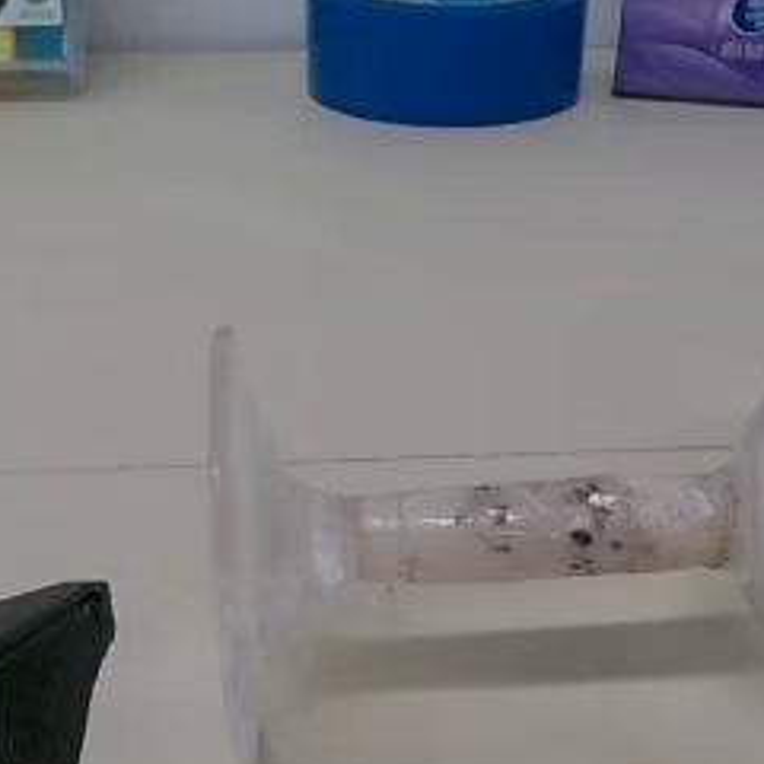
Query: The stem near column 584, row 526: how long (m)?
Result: My estimate is 0.07 m.
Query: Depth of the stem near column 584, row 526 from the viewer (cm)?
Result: About 21 cm.
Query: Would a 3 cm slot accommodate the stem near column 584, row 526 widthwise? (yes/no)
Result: Yes
